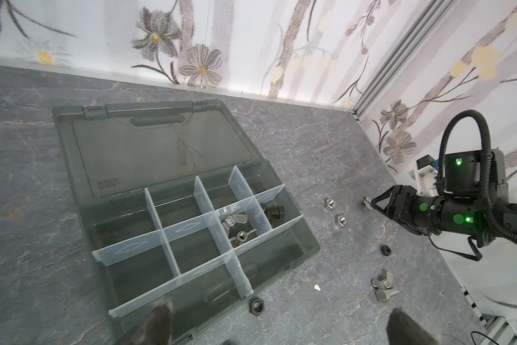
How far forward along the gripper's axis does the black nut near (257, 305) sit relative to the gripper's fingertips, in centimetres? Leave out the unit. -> 17
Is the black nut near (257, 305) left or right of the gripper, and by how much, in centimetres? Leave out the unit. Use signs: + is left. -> 3
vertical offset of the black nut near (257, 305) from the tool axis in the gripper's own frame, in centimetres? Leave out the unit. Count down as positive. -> 21
